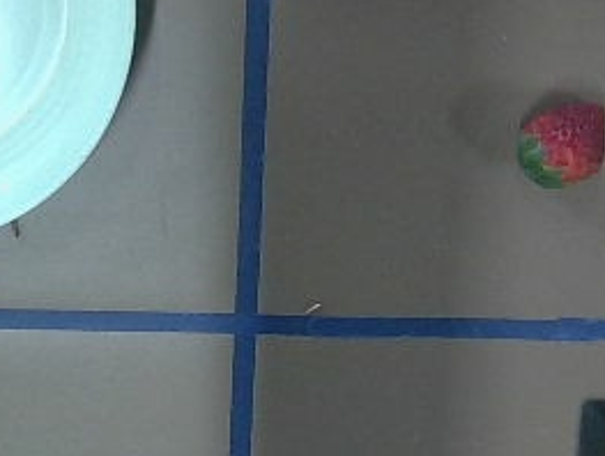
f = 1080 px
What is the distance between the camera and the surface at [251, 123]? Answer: 44.4 cm.
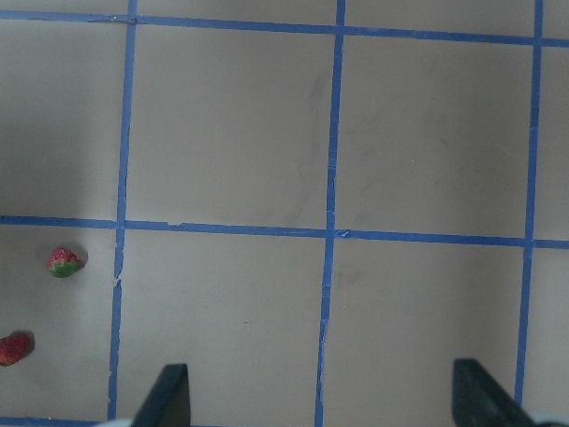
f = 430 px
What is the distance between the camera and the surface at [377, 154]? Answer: 50.8 cm.
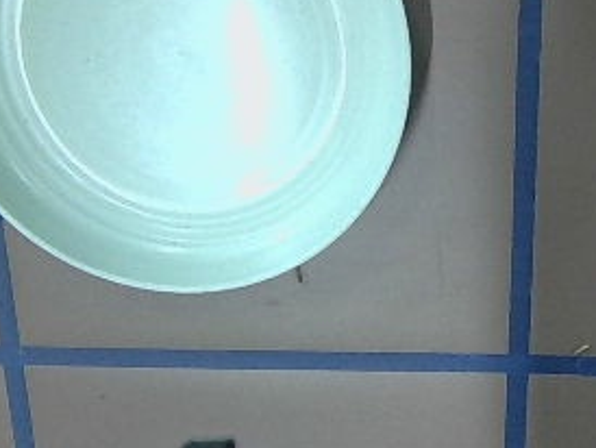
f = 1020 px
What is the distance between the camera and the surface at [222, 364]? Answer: 48.9 cm.
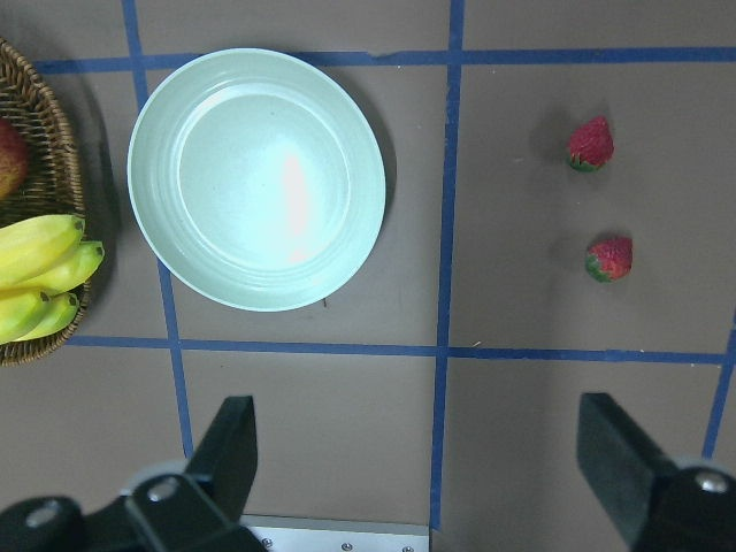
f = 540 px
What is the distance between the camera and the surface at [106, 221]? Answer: 44.5 cm.
